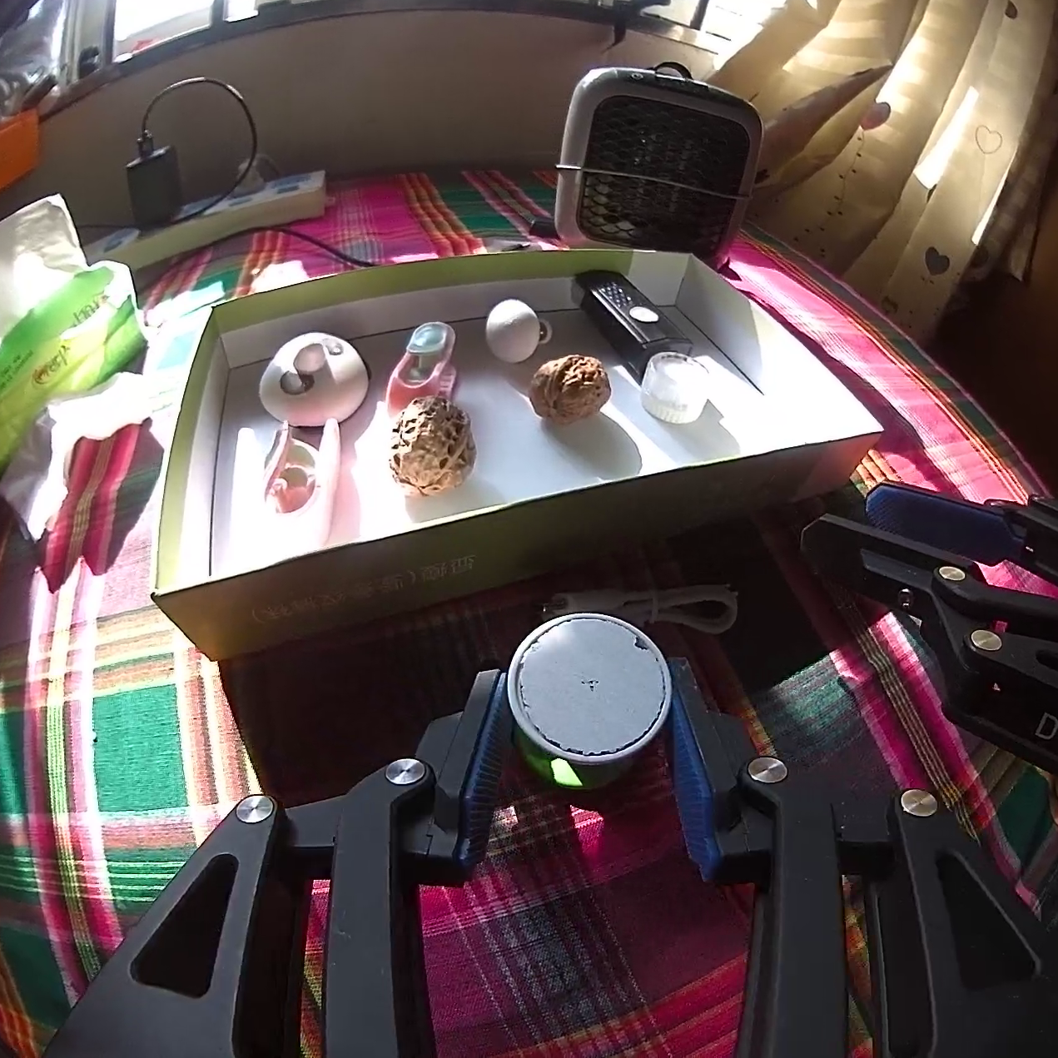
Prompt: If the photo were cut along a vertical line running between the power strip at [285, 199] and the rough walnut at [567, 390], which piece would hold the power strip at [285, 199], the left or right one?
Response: left

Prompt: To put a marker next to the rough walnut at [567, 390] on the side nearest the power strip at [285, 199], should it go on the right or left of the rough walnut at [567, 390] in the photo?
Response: left

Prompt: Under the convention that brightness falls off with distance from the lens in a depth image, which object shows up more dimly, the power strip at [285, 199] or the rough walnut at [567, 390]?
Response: the power strip

